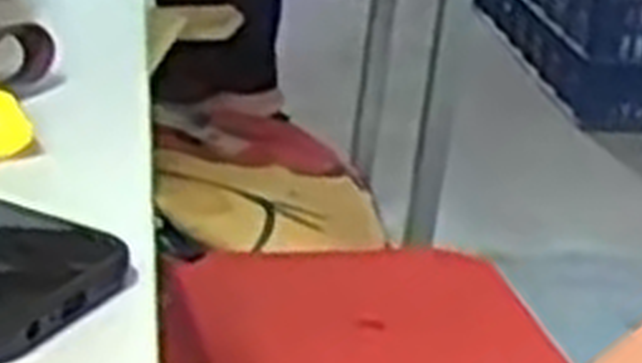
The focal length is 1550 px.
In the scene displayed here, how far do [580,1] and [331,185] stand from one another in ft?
3.116

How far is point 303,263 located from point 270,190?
592mm

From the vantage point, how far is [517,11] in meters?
2.777

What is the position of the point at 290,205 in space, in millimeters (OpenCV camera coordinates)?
(-35, 28, 1811)

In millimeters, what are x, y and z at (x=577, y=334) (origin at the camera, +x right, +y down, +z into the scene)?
(360, 215, 2200)

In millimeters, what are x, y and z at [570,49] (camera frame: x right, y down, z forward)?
(420, -222, 2677)

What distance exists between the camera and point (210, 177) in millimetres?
1747

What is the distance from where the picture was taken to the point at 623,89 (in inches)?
102.80

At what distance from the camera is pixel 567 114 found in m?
2.604

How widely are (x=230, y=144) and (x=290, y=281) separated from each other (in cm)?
77.3

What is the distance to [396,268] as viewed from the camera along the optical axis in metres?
1.262

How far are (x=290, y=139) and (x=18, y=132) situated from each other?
157.0 cm

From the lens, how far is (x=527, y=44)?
9.090 feet

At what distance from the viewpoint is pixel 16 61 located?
0.630 m

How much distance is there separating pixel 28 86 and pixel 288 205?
1187mm

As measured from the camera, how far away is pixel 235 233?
174.6 centimetres

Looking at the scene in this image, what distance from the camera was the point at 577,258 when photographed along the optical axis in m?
2.282

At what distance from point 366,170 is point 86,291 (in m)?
1.668
